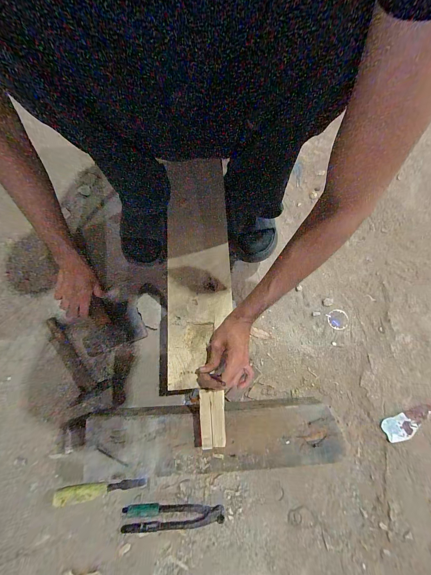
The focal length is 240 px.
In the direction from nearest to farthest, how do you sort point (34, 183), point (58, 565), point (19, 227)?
point (34, 183)
point (58, 565)
point (19, 227)

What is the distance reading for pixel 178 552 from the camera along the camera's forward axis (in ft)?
1.639

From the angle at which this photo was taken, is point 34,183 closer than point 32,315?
Yes

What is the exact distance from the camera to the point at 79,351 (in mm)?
578

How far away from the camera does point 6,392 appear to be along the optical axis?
1.749ft

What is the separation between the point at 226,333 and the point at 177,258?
19.6cm

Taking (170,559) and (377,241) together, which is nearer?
(170,559)

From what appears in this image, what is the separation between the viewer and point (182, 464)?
0.471 metres

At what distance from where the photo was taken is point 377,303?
651 millimetres

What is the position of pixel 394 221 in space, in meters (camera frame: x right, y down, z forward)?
(0.525, -0.193, 0.701)

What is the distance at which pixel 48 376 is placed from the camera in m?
0.557

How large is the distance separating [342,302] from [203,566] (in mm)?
671

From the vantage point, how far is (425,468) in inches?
21.36

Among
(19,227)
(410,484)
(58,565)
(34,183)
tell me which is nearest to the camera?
(34,183)

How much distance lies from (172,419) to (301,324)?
1.276 feet

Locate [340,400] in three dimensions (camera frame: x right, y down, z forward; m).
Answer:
(0.306, 0.276, 0.582)

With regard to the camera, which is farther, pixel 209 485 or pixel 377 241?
pixel 377 241

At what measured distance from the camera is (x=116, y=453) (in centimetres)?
47.1

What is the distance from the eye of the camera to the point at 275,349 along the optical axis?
0.605m

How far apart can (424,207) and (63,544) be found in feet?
4.083

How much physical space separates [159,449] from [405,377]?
604mm

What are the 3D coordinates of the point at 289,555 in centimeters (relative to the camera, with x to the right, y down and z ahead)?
(15.6, 56.6, 50.4)

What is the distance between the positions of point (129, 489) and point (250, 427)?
29.7 cm
